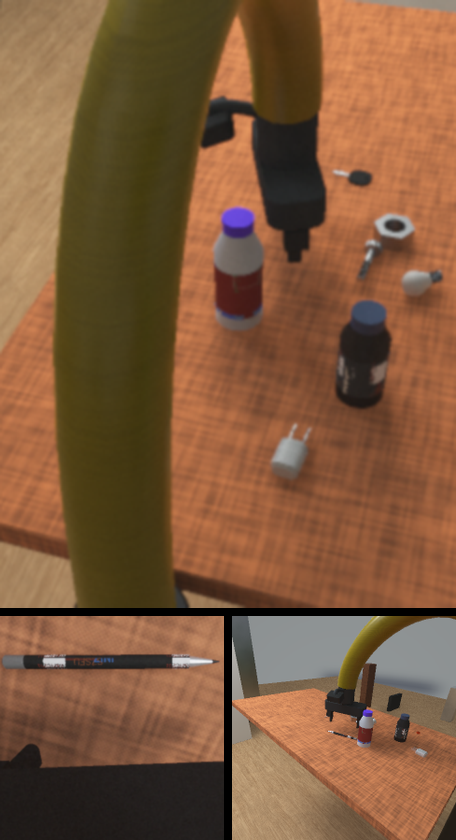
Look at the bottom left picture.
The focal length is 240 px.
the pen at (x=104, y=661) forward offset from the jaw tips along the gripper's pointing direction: 0.016 meters
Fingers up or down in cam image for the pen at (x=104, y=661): Up
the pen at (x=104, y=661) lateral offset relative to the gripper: 0.018 meters to the left
